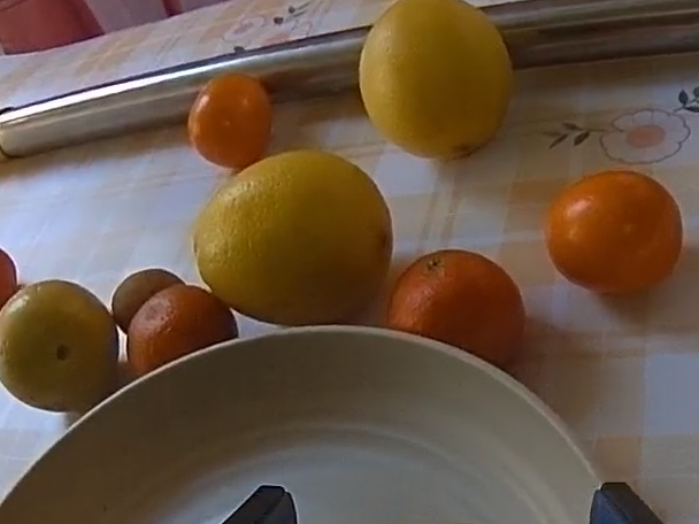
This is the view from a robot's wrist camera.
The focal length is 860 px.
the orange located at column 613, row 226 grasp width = 4 centimeters
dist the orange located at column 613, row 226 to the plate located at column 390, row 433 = 8 centimeters
